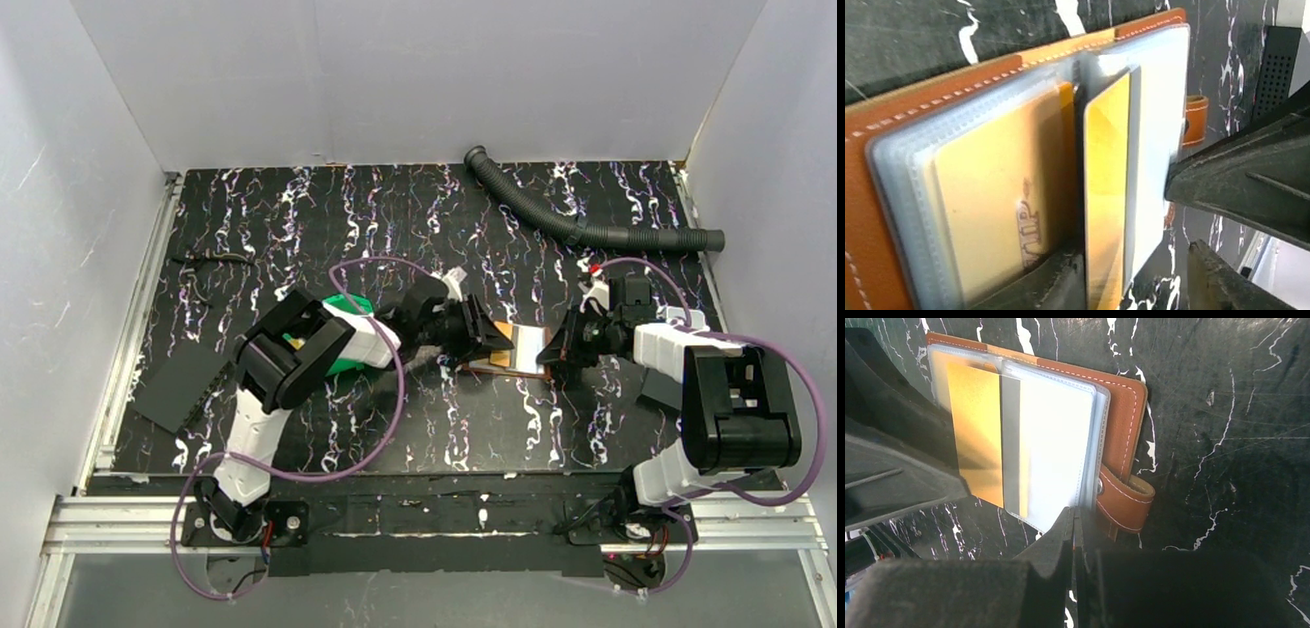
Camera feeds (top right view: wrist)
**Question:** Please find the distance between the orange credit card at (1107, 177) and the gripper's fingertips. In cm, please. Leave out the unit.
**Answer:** 3.0

